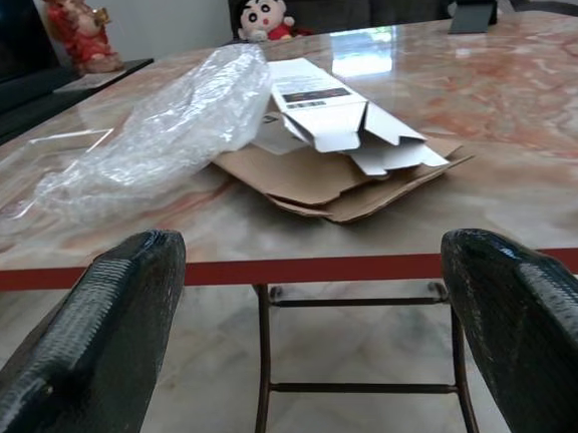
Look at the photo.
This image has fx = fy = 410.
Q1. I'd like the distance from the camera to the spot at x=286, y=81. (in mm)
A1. around 368 millimeters

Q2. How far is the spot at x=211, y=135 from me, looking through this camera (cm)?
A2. around 30.0 centimeters

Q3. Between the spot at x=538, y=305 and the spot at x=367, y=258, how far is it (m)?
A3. around 0.157 meters

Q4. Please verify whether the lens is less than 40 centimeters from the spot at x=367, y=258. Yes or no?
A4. yes

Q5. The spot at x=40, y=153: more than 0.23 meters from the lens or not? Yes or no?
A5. yes

